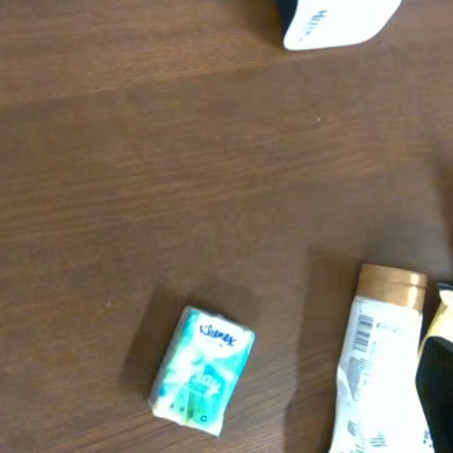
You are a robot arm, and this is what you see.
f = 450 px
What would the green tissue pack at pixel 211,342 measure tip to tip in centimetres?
About 7.7 centimeters.

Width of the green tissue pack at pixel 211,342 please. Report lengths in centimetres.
It measures about 5.2 centimeters.

